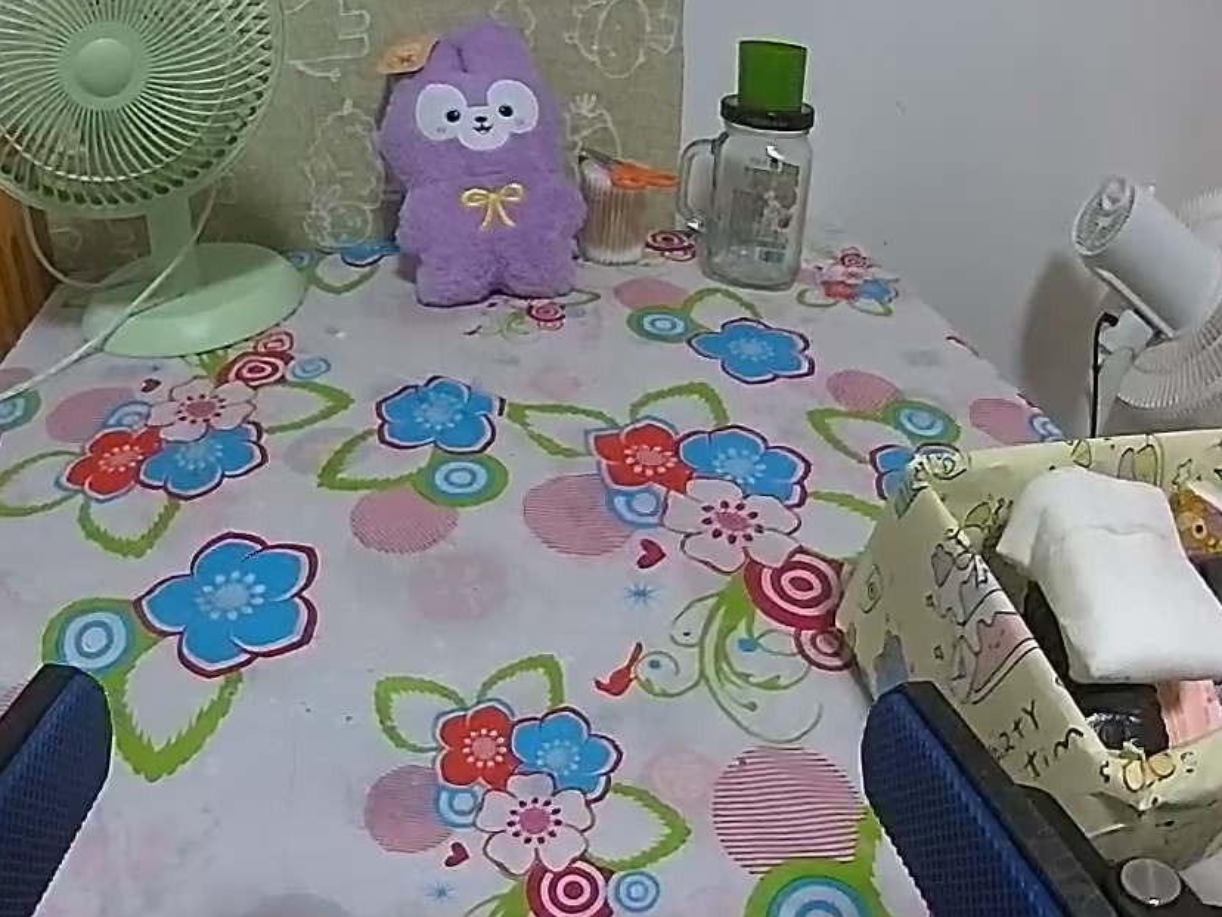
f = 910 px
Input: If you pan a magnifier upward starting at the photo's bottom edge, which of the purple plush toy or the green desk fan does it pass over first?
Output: the purple plush toy
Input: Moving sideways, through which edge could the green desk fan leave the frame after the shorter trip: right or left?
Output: left
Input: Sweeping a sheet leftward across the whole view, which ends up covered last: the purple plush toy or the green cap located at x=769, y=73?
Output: the purple plush toy
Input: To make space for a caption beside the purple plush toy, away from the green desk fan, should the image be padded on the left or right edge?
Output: right
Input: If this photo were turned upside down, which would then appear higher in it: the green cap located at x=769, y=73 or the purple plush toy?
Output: the purple plush toy
